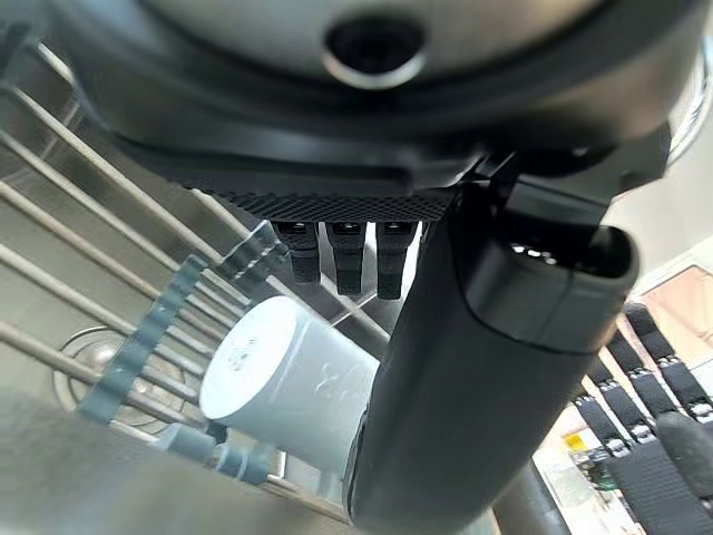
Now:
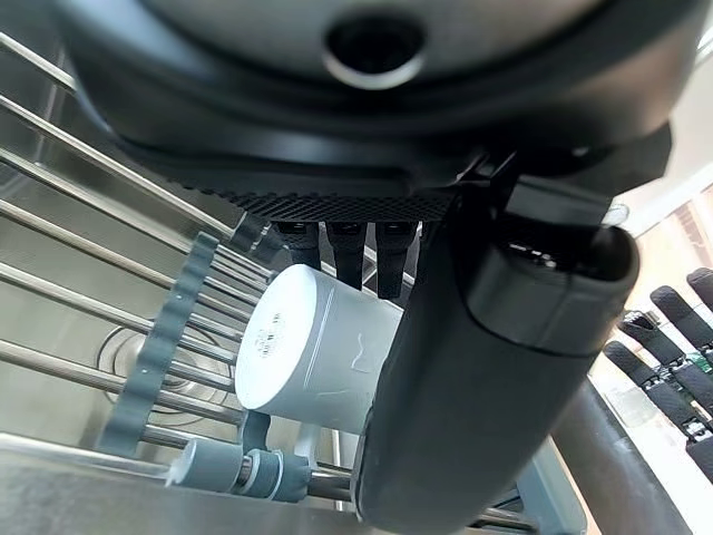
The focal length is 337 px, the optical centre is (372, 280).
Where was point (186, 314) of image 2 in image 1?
[165, 325]
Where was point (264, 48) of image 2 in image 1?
on the gripper
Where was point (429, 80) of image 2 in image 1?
on the gripper
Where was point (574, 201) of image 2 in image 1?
on the gripper
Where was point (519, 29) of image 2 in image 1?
on the gripper
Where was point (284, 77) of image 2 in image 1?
on the gripper
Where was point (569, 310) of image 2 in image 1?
on the gripper
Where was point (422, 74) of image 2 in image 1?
on the gripper
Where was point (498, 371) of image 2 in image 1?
on the gripper
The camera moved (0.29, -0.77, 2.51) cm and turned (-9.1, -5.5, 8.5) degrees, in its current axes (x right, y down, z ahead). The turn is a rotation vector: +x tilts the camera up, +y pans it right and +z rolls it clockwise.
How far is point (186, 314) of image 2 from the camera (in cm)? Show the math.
Same point in image 1: (165, 325)
Lens distortion: small
With the camera's turn undone = (165, 325) rotated by (9.1, 5.5, -8.5) degrees = (214, 296)
Disparity in x = 214 - 186 = 28 px
Pixels from centre = 214 - 372 = -158 px
Depth = (focal length * move right - pixels from centre * move ahead) / disparity = (337 * 0.29 - (-158) * 2.51) / 28 = (97.73 - (-396.58)) / 28 = 494.31 / 28 = 17.7 cm
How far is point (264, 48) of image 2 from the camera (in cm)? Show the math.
Same point in image 1: it moves with the camera, so can't triangulate
Depth: about 4.0 cm
